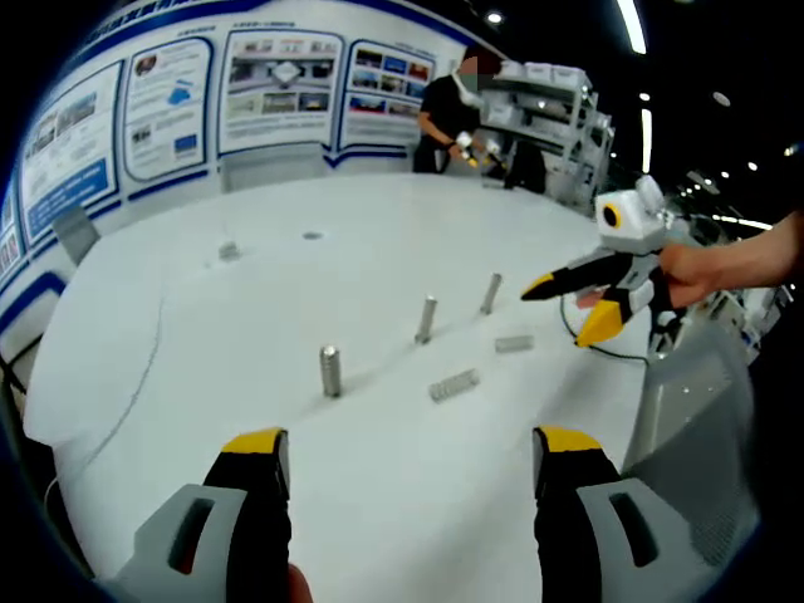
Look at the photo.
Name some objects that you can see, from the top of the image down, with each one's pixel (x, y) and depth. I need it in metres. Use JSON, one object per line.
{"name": "blue white poster board", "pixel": [385, 86], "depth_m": 1.790}
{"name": "white storage box", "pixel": [504, 116], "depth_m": 2.021}
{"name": "metal bolt", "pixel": [496, 279], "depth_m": 0.326}
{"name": "metal bolt", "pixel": [423, 334], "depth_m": 0.290}
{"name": "metal spring", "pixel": [518, 343], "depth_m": 0.301}
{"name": "metal bolt", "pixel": [328, 356], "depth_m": 0.193}
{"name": "metal spring", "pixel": [462, 382], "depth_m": 0.249}

